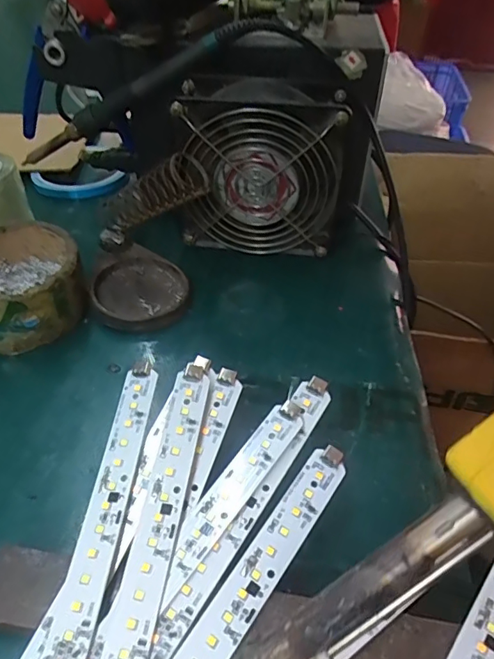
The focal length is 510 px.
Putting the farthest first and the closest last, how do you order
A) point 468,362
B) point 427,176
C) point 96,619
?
point 427,176, point 468,362, point 96,619

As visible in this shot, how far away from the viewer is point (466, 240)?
2.780 ft

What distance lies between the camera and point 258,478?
0.231 metres

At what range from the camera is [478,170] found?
72.1cm

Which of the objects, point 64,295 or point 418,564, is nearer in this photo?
point 418,564

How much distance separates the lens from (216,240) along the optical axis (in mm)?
392

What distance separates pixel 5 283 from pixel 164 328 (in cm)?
10.7

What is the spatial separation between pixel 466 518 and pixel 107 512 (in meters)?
0.149

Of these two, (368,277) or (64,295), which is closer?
(64,295)

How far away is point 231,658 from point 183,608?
25 millimetres

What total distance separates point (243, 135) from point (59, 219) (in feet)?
0.617

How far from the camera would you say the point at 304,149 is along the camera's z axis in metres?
0.328

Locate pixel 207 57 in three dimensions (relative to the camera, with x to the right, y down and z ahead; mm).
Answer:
(-26, -177, 329)

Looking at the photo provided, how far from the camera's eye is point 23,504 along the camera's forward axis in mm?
251

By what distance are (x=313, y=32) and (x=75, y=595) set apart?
358 millimetres

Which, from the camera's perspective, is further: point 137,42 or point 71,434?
point 137,42

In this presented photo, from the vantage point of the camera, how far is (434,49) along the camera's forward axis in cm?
127.1

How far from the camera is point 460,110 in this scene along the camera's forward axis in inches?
47.68

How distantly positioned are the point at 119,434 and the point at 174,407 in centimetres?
2.9

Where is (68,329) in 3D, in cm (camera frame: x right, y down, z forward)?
(-11.8, 0.0, 33.4)

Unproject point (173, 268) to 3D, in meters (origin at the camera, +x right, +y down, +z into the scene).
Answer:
(-0.054, -0.045, 0.369)

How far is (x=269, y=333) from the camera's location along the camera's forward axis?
1.115ft

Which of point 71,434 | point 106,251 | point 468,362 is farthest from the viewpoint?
point 468,362
